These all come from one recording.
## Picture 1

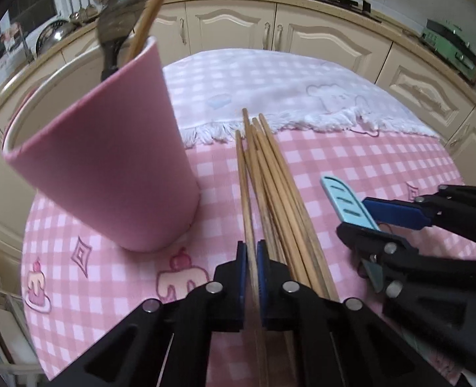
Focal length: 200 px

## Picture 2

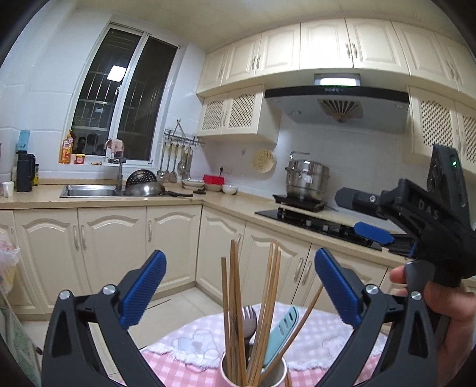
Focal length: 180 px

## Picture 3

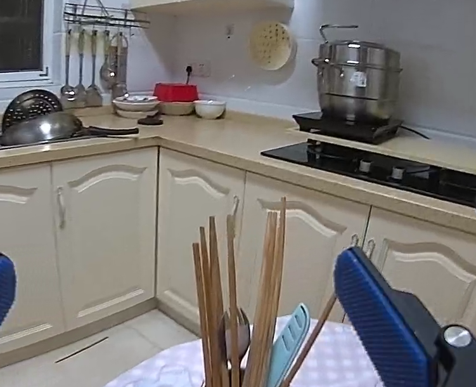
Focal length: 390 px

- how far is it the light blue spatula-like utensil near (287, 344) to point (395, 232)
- Estimated: 69cm.
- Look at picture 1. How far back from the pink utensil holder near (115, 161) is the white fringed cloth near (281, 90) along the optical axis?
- Depth difference is 15cm.
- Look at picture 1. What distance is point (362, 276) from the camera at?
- Roughly 11cm from the viewpoint.
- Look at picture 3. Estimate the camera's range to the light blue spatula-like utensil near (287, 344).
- 32cm, roughly.
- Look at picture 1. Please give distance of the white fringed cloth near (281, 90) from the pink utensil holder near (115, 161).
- About 20cm, straight-line.
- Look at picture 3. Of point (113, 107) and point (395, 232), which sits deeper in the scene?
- Point (113, 107) sits farther back.
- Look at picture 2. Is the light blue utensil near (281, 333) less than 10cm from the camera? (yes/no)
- No
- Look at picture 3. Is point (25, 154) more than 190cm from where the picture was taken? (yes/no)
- No
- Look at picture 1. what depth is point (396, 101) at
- The camera is 22cm from point (396, 101).
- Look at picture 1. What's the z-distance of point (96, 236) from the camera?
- It's 13cm away.
